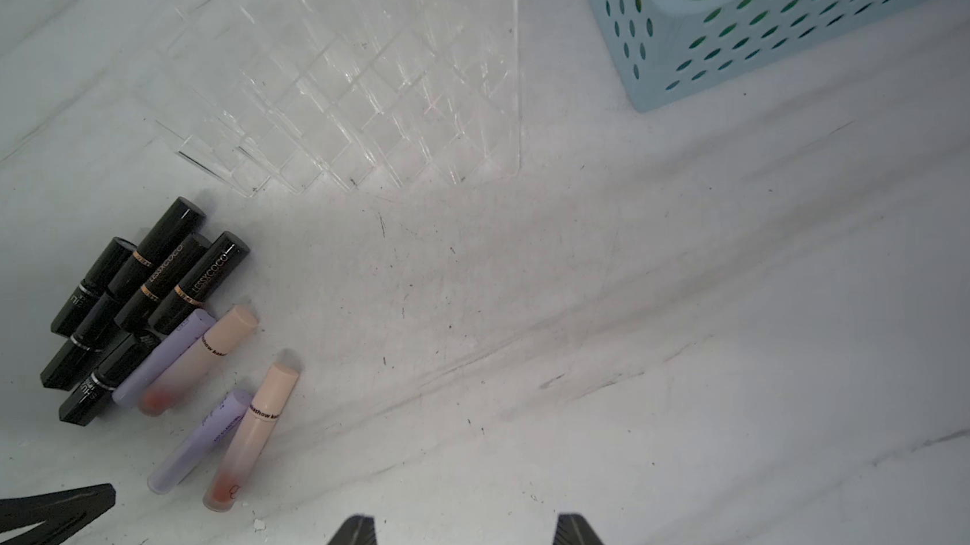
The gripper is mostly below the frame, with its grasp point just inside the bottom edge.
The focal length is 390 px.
The gripper's remaining advance to be level with the pale pink tube at (x=281, y=378) is 0.146 m.
To point right at the blue basket at (x=682, y=44), I need to shift 0.105 m right and 0.114 m up.
With respect to the fingers, the pale pink tube at (x=281, y=378) is located on the left.
Projected onto the approach axis, the distance from the fingertips to the blue basket at (x=682, y=44) comes to 0.163 m.
